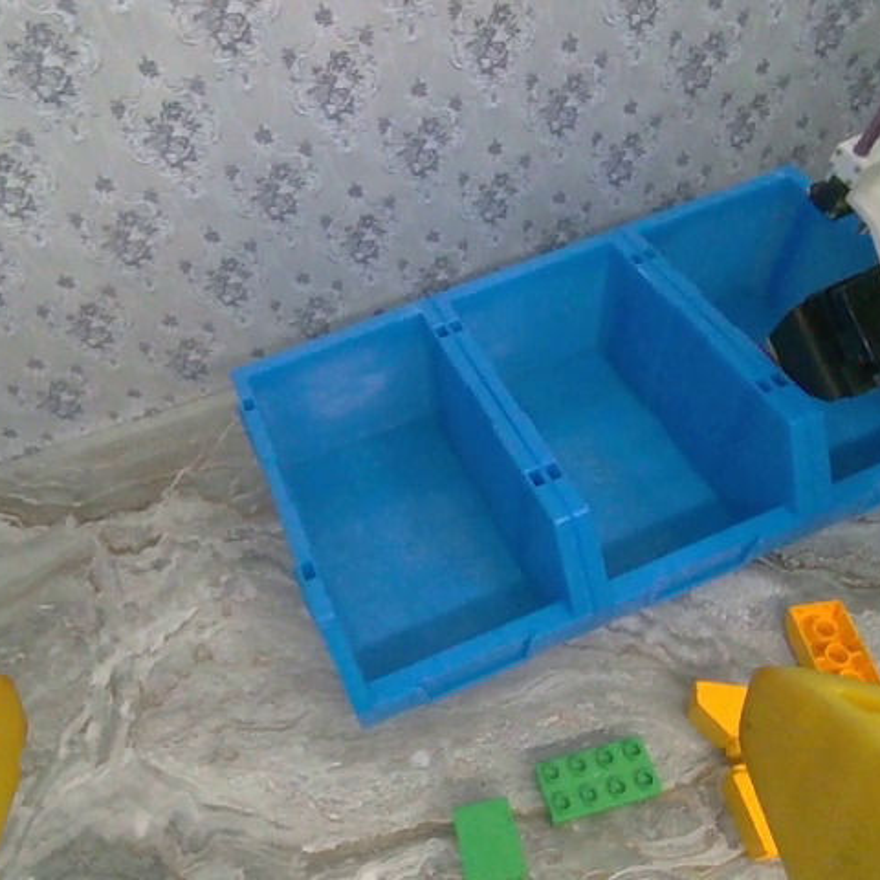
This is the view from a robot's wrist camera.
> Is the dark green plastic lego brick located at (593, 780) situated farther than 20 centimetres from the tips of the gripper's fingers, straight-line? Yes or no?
yes
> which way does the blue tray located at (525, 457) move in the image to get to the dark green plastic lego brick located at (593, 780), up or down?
down
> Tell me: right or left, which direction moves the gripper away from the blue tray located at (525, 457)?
left
